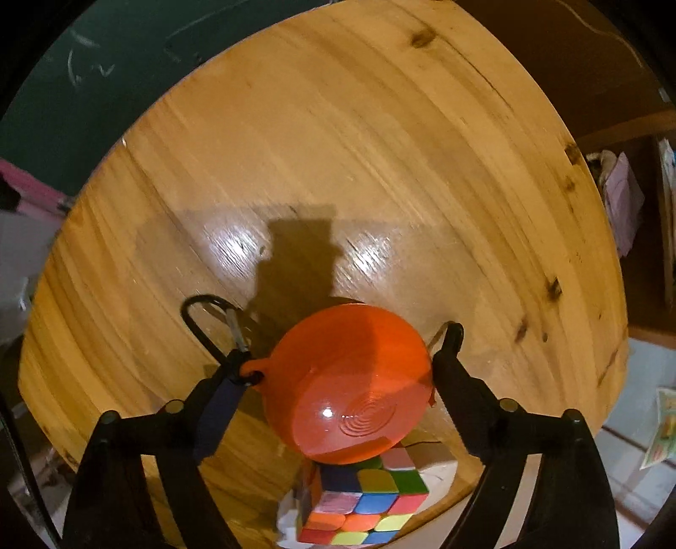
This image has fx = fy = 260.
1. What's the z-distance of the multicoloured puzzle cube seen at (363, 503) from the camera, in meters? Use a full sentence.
The multicoloured puzzle cube seen at (363, 503) has a depth from the camera of 0.083 meters.
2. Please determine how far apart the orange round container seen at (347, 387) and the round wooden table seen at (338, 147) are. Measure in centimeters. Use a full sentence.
As the crow flies, the orange round container seen at (347, 387) to the round wooden table seen at (338, 147) is 11.4 centimeters.
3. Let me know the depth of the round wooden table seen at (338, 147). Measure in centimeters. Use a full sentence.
From the viewpoint of this photo, the round wooden table seen at (338, 147) is 12.3 centimeters away.
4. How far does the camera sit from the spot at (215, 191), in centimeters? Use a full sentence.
Looking through the camera, the spot at (215, 191) is about 11.7 centimeters away.
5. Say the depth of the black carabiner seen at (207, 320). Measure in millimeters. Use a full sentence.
From where the picture was taken, the black carabiner seen at (207, 320) is about 122 millimeters away.
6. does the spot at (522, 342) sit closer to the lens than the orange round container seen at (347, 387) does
no
